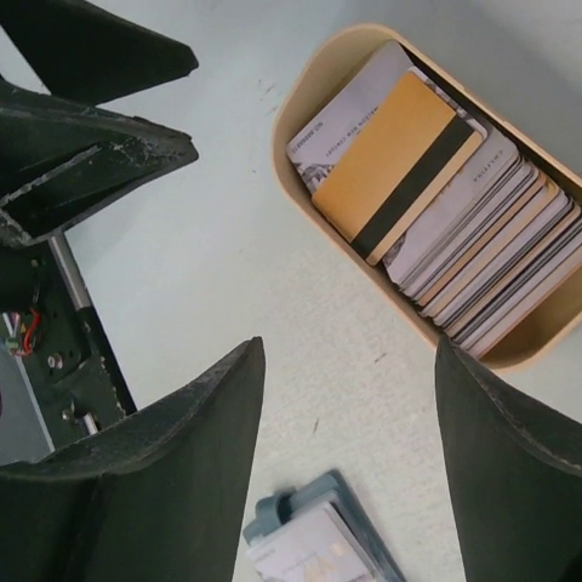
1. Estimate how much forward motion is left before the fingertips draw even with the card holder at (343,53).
0.190 meters
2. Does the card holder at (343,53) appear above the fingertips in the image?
yes
